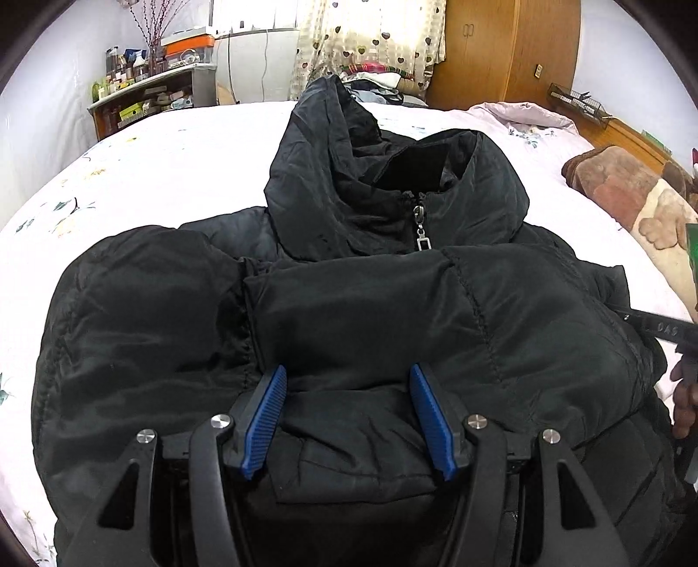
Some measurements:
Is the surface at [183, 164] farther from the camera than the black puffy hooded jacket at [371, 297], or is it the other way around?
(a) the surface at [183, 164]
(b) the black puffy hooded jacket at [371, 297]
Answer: a
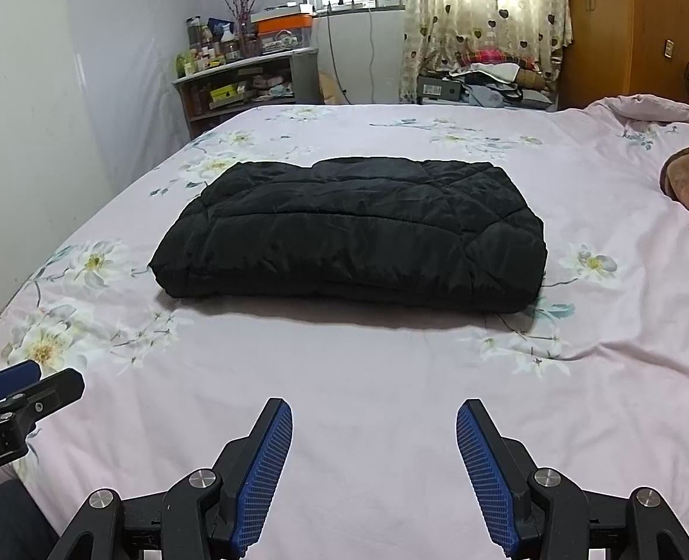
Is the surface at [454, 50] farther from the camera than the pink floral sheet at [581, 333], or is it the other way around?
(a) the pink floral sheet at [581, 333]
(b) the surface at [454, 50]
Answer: b
